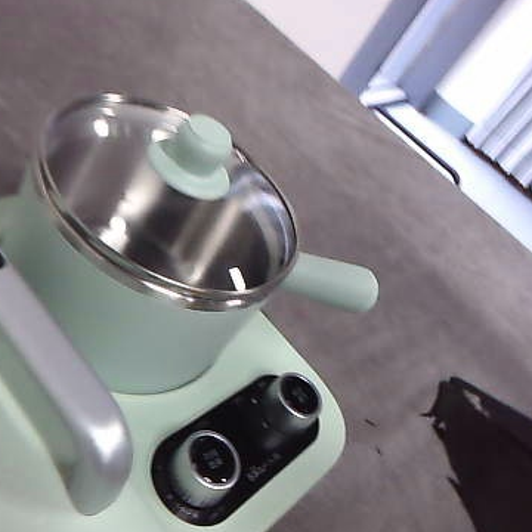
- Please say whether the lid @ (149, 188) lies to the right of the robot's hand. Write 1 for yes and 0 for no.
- 0
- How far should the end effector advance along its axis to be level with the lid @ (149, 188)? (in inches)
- About 9.3 inches
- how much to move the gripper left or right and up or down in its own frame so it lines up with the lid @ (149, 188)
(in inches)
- Left 1.1 inches, down 1.1 inches
